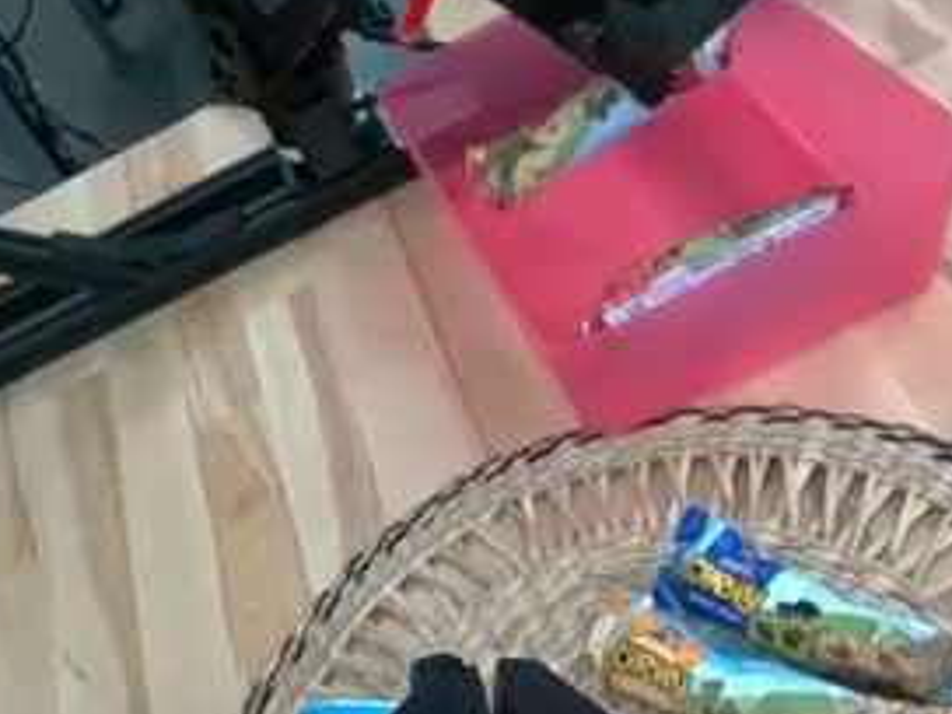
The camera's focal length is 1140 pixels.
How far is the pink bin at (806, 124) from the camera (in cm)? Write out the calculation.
True size ≈ 20.6 cm
Edges: (487, 265), (887, 70)
Apparent size = √((887 - 487)² + (265 - 70)²) = 445 px
Distance = focal length × true size / apparent size = 1140 × 20.6 / 445 = 52.8 cm
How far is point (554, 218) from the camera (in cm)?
60.1
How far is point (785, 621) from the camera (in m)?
0.395
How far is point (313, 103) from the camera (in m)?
0.626
